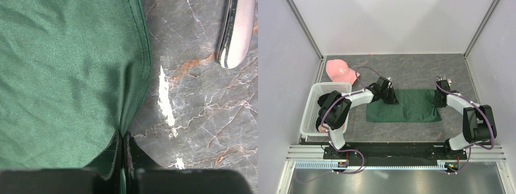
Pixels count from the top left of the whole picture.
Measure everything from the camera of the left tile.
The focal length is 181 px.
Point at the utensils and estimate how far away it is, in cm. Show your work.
Position in the image: (235, 31)
Endpoints: (219, 28), (251, 35)
Apparent size = √((251 - 219)² + (35 - 28)²) = 33 px
Physical size ≈ 2.1 cm
Depth = focal length · physical size / apparent size = 181 · 2.1 / 33 = 11.5 cm
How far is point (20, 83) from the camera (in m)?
0.140
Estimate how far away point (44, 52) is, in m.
0.129
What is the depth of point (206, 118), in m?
0.143
